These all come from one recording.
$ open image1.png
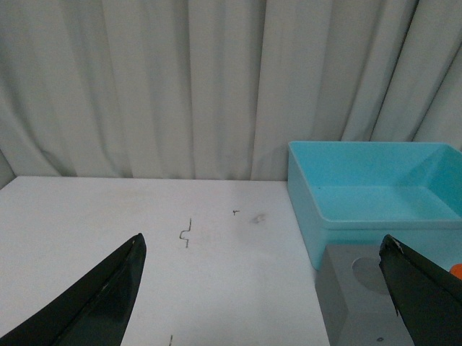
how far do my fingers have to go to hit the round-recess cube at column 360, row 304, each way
I'd say 119 mm right, 179 mm down and 104 mm forward.

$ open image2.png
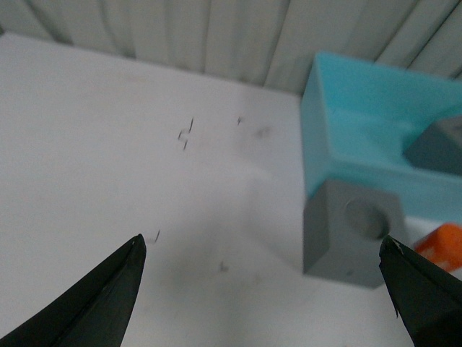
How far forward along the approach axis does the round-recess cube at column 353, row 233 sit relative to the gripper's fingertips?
About 151 mm.

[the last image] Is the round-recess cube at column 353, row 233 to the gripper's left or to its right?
Right, as far as I can tell.

